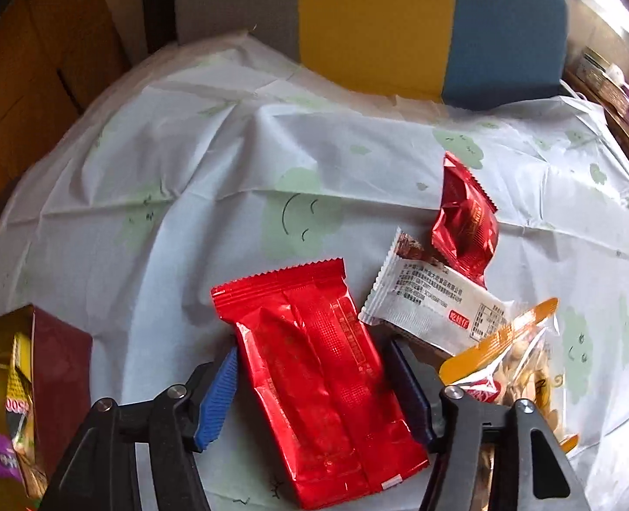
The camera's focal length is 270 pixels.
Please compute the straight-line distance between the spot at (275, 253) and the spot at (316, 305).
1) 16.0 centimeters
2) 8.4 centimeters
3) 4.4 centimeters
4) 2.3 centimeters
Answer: 3)
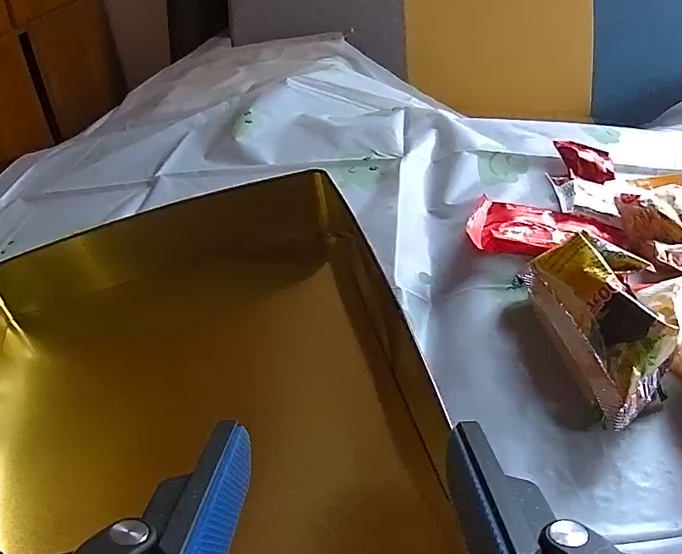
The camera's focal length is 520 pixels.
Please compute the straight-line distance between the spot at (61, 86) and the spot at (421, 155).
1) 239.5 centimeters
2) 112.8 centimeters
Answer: 2)
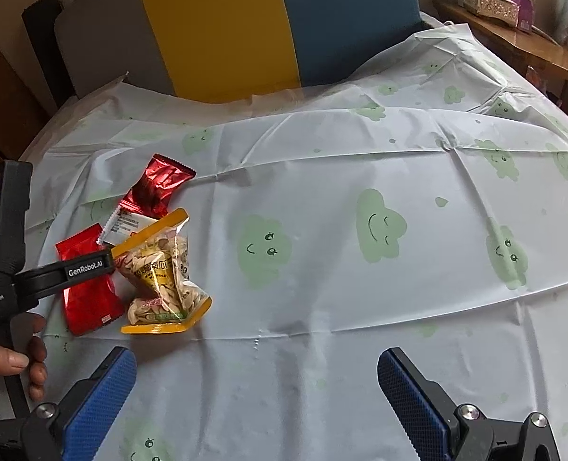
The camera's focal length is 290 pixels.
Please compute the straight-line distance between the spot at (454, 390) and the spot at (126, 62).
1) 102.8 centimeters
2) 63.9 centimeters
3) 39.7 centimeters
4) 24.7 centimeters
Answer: 1)
